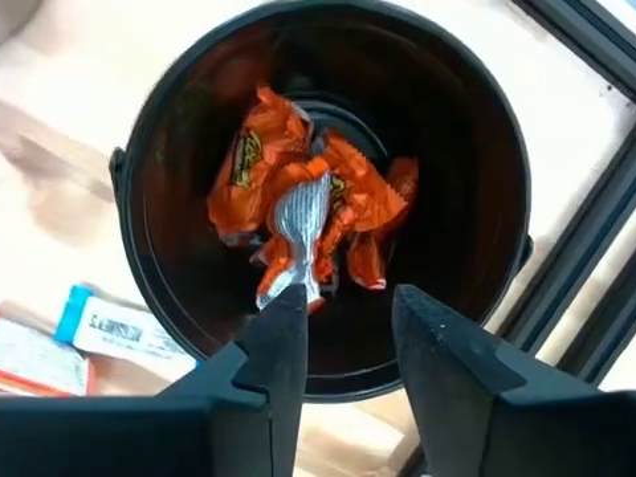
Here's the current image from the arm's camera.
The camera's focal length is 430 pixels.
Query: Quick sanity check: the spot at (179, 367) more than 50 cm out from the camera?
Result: no
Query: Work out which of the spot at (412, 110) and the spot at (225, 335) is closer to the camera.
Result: the spot at (225, 335)
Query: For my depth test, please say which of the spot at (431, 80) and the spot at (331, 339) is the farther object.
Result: the spot at (331, 339)
